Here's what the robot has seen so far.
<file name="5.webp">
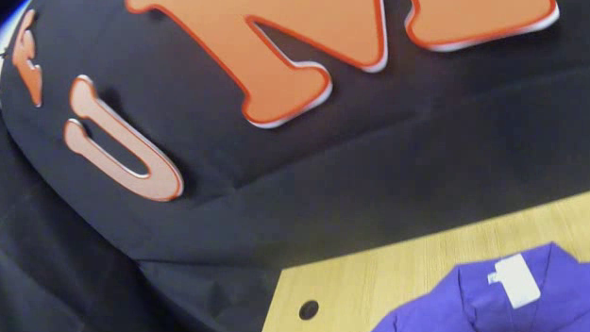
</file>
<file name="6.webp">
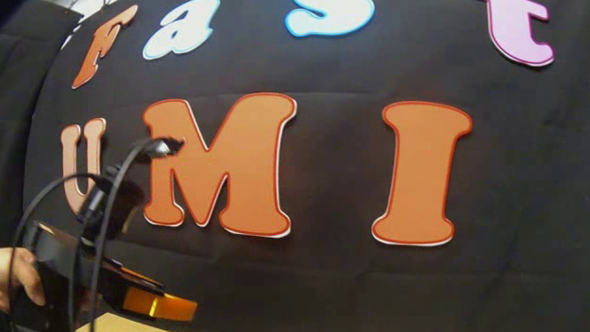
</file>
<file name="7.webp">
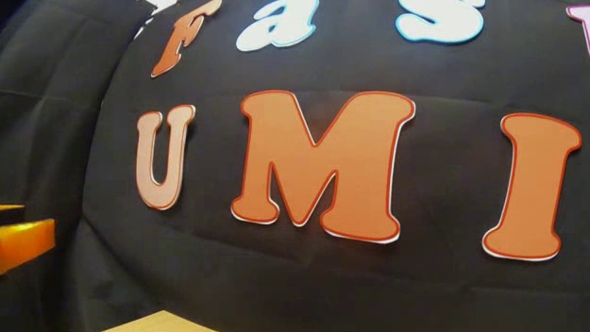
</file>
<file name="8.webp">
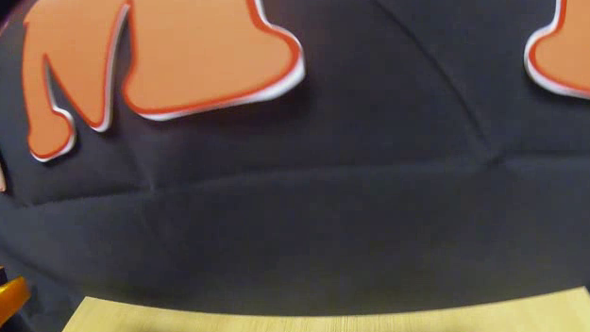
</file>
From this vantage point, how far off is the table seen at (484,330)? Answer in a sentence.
The photo places the table seen at (484,330) at a depth of 0.299 meters.
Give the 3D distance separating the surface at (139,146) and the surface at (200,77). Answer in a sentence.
The distance separating the surface at (139,146) and the surface at (200,77) is roughly 0.099 meters.
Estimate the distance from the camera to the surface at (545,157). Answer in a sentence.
The distance between the lens and the surface at (545,157) is 0.187 meters.
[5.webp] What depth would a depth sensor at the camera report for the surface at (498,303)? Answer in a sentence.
In camera coordinates, the surface at (498,303) has a depth of 0.315 meters.
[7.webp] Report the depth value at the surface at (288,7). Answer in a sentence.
As far as I can tell, the surface at (288,7) is 0.669 meters from the camera.
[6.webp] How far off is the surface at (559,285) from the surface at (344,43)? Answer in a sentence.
The surface at (344,43) and the surface at (559,285) sit about 0.722 meters from each other.
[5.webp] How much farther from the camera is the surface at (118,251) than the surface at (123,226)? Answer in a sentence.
From the viewpoint, the surface at (118,251) is farther than the surface at (123,226) by approximately 0.222 meters.
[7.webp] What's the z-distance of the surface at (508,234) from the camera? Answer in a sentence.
The scene depth at the surface at (508,234) is 0.405 meters.
